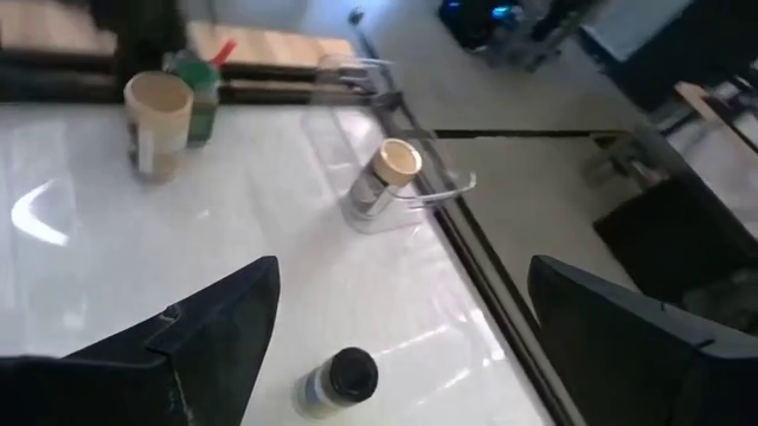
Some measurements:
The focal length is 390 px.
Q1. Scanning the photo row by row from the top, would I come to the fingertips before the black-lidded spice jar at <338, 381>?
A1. yes

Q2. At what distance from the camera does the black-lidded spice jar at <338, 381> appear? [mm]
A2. roughly 313 millimetres

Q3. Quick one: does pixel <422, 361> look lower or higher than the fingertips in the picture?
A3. lower

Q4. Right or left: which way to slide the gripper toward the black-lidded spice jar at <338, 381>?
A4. left

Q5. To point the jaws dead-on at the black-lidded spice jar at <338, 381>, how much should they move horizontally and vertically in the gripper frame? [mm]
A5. 42 millimetres left / 184 millimetres down

